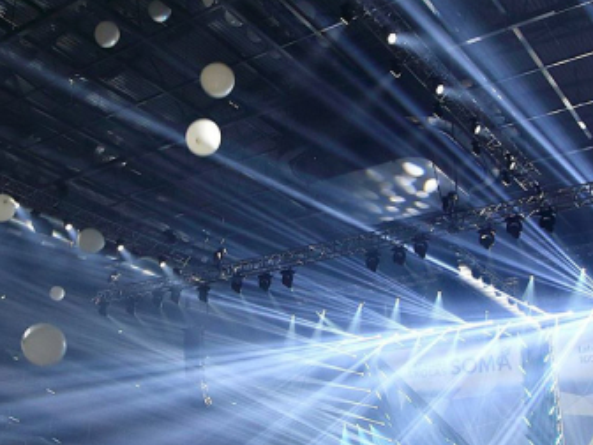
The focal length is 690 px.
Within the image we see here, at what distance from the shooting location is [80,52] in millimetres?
10098

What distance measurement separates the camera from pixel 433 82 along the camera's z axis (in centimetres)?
981

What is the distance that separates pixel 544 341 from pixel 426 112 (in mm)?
12399

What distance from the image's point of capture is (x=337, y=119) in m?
11.4

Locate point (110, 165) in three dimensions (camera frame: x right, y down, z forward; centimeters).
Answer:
(-349, -107, 1283)

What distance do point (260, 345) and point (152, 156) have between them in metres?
12.0

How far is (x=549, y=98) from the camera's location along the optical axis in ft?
37.5

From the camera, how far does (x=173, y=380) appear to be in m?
22.7

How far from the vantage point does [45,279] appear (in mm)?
20024

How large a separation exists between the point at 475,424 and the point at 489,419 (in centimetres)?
48

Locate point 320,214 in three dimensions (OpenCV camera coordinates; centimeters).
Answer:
(50, -17, 1515)

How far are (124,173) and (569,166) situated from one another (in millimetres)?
8665

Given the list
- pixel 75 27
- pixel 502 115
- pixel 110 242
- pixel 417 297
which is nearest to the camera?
pixel 75 27

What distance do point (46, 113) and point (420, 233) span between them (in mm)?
7090

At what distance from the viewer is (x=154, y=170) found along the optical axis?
1337 cm

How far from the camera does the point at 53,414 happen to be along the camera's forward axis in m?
21.7

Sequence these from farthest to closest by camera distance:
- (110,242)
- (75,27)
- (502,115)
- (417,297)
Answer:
(417,297) → (110,242) → (502,115) → (75,27)

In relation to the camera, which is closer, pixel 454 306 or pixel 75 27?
pixel 75 27

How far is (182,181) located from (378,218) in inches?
168

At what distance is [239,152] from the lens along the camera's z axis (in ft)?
41.2

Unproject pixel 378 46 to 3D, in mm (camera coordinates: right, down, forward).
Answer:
(1082, -2338, 9306)

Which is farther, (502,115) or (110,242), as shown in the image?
(110,242)

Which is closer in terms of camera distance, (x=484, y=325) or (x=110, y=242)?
(x=110, y=242)
